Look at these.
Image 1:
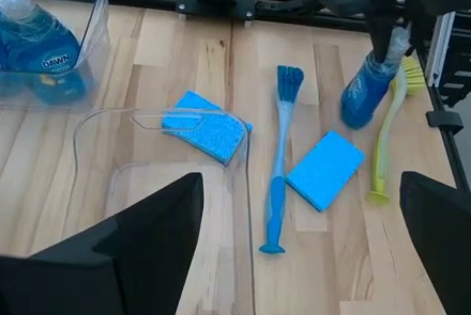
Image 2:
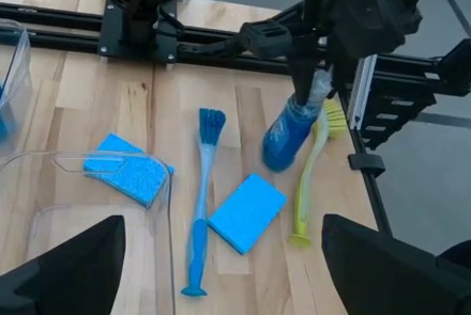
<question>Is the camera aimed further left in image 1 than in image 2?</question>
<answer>yes</answer>
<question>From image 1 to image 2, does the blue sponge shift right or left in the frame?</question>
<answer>left</answer>
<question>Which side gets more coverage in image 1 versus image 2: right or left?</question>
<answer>left</answer>
